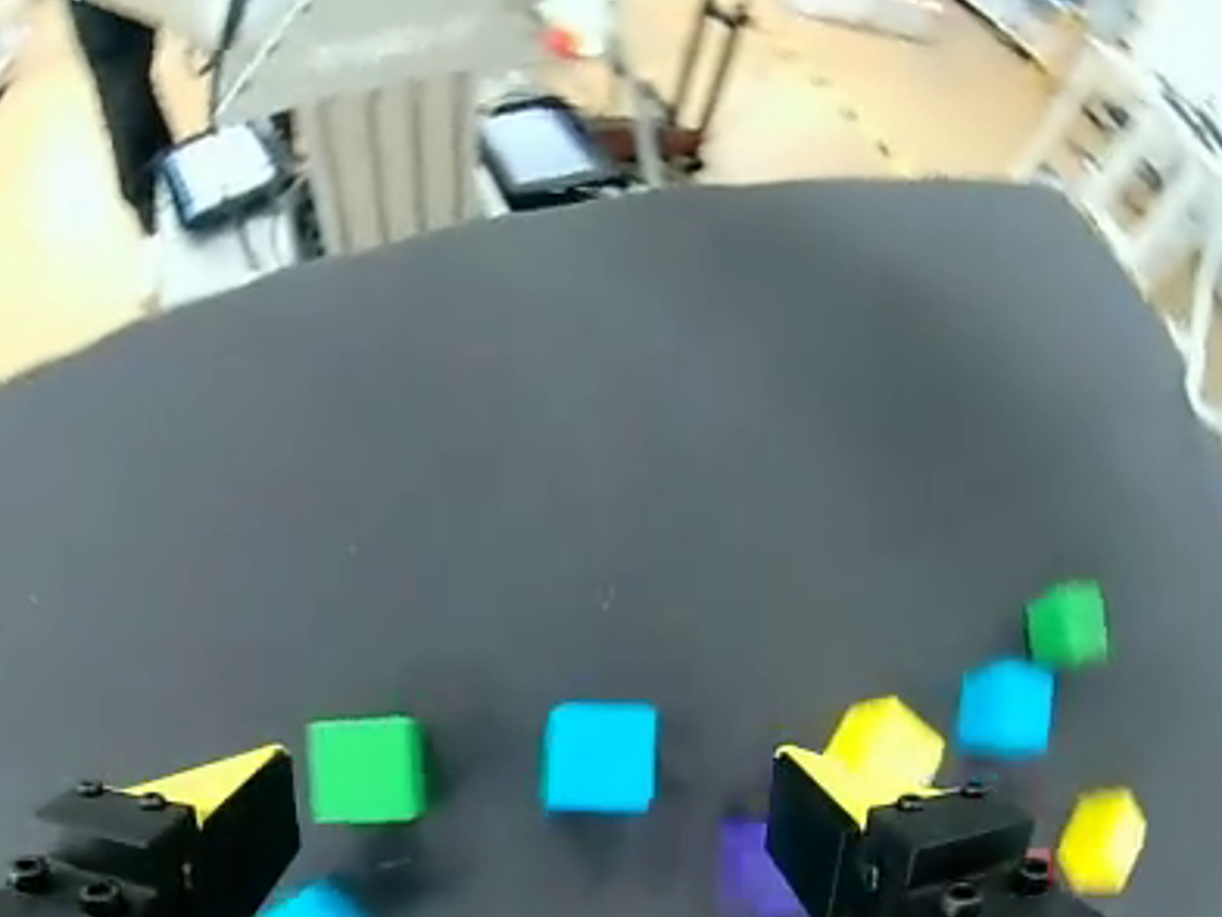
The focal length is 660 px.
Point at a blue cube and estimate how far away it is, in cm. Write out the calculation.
Pixel: (603, 750)
Opposite edges: (547, 757), (656, 757)
Span in the image = 656 - 547 = 109 px
Actual span ≈ 3.2 cm
Distance from the camera = focal length * actual span / span in the image = 660 * 3.2 / 109 = 19.4 cm
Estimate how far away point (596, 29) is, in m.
0.389
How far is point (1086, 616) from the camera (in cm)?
22.2
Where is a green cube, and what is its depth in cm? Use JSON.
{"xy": [366, 765], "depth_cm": 17.4}
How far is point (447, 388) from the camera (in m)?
0.255
